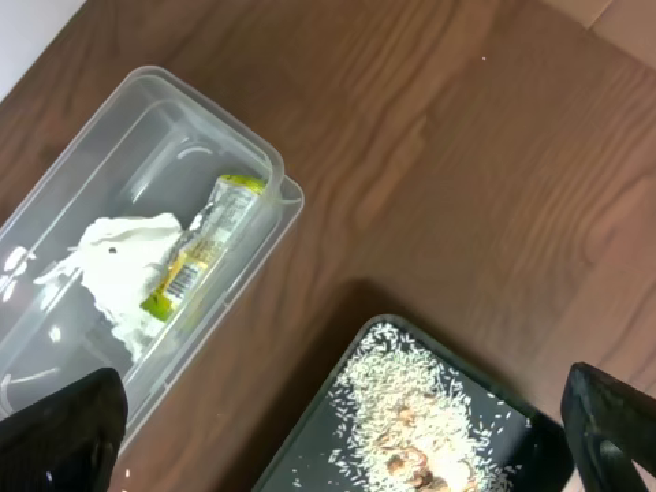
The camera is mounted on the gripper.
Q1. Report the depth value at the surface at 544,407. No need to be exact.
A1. 37 centimetres.

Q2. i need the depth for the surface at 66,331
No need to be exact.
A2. 39 centimetres.

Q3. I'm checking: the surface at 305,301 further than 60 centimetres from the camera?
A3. No.

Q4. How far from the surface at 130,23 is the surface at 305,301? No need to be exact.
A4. 32 centimetres.

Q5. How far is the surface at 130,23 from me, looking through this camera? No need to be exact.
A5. 43 centimetres.

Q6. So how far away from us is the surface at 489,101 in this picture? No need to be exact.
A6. 40 centimetres.

